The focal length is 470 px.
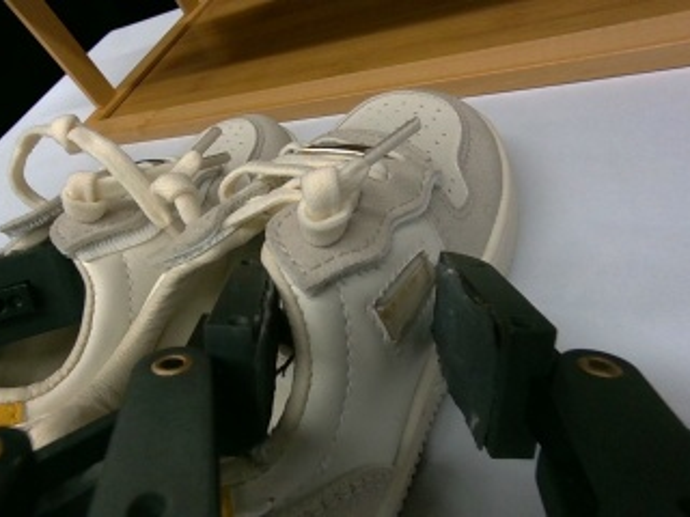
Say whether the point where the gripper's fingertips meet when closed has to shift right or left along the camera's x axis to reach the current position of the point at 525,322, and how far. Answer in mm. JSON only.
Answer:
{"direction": "right", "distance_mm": 24}

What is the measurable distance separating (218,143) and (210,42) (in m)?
0.230

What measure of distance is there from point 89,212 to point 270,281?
6.3 centimetres

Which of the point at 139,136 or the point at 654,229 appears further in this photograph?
the point at 139,136

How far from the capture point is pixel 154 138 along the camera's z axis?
293 millimetres

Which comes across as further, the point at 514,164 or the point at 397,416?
the point at 514,164

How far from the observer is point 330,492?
8.5 centimetres

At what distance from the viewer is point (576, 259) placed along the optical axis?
5.51 inches

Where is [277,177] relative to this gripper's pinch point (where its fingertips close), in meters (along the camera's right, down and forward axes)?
(-0.020, -0.027, 0.006)

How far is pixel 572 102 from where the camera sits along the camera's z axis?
0.592 feet

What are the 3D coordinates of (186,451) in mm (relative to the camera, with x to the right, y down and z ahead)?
(-18, 22, 52)

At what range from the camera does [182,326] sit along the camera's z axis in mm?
109

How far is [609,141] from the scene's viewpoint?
0.163m

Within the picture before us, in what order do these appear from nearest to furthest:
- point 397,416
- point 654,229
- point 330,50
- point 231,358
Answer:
1. point 231,358
2. point 397,416
3. point 654,229
4. point 330,50

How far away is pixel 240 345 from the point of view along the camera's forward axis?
69 millimetres

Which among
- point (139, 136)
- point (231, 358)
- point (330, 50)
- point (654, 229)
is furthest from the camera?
point (139, 136)

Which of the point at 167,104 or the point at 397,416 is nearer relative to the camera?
the point at 397,416

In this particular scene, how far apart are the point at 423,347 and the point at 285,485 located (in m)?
0.038

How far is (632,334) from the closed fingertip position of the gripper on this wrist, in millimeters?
72

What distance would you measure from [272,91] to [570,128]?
0.498 feet

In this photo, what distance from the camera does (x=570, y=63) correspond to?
0.183 metres

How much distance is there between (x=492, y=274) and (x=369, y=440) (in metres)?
0.038

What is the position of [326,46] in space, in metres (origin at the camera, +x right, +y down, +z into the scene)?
(-0.011, -0.125, 0.274)

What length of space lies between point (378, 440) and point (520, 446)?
1.08 inches

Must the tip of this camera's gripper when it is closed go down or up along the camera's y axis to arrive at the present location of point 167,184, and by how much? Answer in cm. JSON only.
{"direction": "up", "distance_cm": 2.6}

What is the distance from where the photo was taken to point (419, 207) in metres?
0.106

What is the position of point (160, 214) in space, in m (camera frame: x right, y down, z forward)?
(-0.047, -0.011, 0.117)
